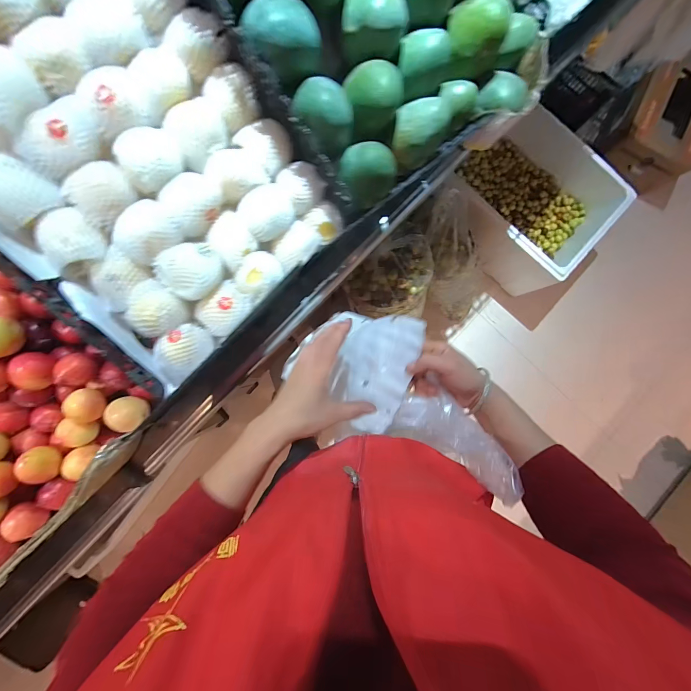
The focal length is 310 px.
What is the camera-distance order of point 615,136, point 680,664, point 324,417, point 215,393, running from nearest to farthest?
point 680,664, point 324,417, point 215,393, point 615,136

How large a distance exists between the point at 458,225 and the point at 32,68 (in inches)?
34.63

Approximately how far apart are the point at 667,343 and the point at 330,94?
2.181 metres

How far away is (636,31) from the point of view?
0.816 meters

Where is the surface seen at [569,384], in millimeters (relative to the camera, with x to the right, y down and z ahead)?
(1013, 176, 1417)

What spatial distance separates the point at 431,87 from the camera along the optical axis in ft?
1.609

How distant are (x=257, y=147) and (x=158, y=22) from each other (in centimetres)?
16.2

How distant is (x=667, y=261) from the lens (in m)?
1.666

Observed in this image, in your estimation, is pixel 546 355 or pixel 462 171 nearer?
pixel 462 171

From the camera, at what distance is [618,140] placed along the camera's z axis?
120.5 cm

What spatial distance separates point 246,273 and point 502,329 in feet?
4.267

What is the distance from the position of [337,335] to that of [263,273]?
188 mm

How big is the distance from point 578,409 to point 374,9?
1.577 meters

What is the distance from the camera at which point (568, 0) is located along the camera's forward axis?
0.473 metres

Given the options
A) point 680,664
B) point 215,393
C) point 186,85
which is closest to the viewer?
point 680,664

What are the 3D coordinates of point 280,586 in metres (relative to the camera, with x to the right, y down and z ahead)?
(-0.034, 0.127, 0.166)

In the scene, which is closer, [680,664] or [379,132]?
[680,664]

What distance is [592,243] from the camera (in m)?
1.081

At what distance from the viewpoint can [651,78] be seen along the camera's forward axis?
1124mm

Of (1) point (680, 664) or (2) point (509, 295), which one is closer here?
(1) point (680, 664)

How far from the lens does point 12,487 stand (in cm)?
42.4

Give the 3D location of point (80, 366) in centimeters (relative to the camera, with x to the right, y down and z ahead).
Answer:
(-36.8, 2.9, 43.5)

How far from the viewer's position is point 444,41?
44.9 centimetres
